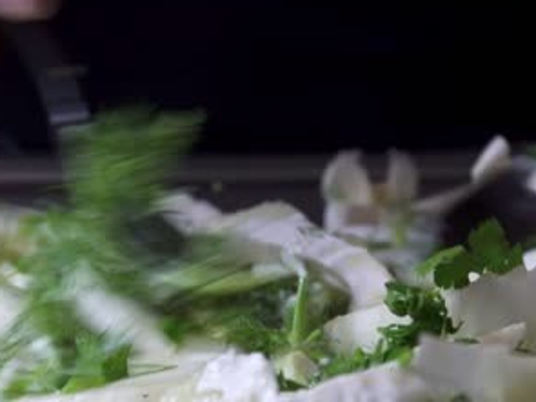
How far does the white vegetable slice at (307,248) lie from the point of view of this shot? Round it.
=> Roughly 53 centimeters
